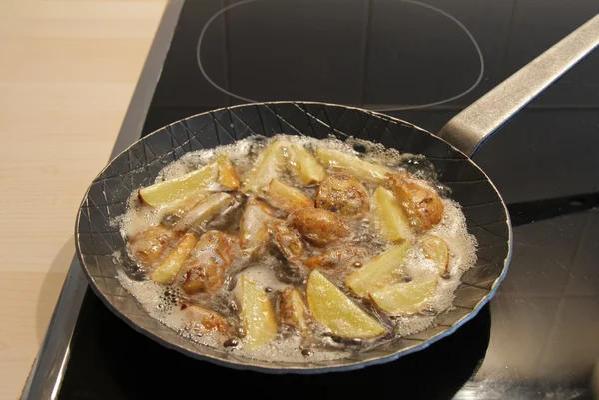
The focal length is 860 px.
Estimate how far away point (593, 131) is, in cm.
75.4
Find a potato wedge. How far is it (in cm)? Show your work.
Position in the image: (179, 186)
Edge pixels: (142, 200), (217, 172)
Span in the image = sqrt((217 - 142)^2 + (200 - 172)^2) = 80 px
Actual span: about 5.9 cm
Distance from the camera = focal length * actual span / span in the image = 860 * 5.9 / 80 = 63.4 cm
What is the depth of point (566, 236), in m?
0.643
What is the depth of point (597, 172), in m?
0.710
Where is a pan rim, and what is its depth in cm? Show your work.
Position in the image: (307, 368)
Edge pixels: (80, 263), (505, 272)
Span in the image = sqrt((505 - 80)^2 + (272 - 263)^2) = 425 px
Actual span: about 23.7 cm
Distance from the camera = focal length * actual span / span in the image = 860 * 23.7 / 425 = 48.0 cm
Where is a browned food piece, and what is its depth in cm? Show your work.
Position in the image: (256, 313)
Edge pixels: (245, 275), (263, 345)
Span in the image = sqrt((263 - 245)^2 + (345 - 275)^2) = 72 px
Actual span: about 4.5 cm
Distance from the camera = focal length * actual span / span in the image = 860 * 4.5 / 72 = 53.8 cm
